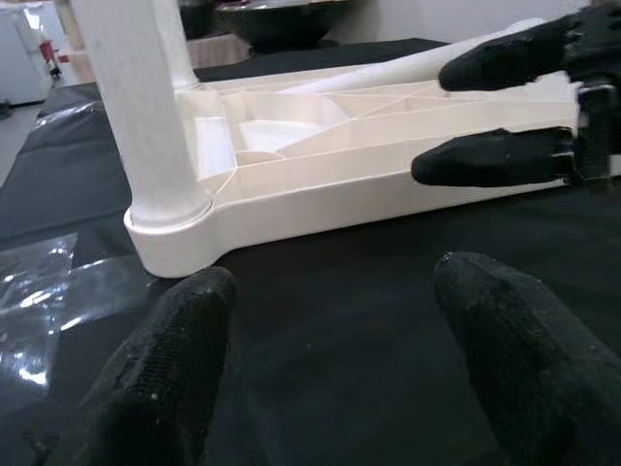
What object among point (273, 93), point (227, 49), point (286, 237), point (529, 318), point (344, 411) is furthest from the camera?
point (227, 49)

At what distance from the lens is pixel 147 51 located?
199mm

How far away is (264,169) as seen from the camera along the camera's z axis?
261 millimetres

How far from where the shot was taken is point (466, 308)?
0.082 metres

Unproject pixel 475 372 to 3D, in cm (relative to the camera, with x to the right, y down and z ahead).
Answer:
(3.2, 2.8, 7.8)

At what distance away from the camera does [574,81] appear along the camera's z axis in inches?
7.57

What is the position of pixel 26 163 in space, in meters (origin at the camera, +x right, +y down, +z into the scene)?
(-0.343, -0.082, 0.468)

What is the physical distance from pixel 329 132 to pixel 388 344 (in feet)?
0.588

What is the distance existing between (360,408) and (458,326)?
11.4 centimetres

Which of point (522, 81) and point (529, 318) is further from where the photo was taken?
point (522, 81)

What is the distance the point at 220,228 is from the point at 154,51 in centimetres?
11.1

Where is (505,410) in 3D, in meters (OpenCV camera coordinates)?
(0.033, 0.031, 0.068)

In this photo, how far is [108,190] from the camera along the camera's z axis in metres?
0.391

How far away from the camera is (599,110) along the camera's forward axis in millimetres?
172

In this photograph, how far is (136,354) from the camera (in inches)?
2.61

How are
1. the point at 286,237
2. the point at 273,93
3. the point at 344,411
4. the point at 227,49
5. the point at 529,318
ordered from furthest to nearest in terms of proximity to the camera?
1. the point at 227,49
2. the point at 273,93
3. the point at 286,237
4. the point at 344,411
5. the point at 529,318

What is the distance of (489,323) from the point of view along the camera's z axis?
0.074m

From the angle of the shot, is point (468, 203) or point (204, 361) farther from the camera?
point (468, 203)

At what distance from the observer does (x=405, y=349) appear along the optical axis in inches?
8.27

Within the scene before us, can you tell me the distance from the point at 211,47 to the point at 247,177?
92.1cm

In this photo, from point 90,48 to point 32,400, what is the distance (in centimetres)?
17.5

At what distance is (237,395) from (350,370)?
0.057 metres

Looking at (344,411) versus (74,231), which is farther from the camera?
(74,231)
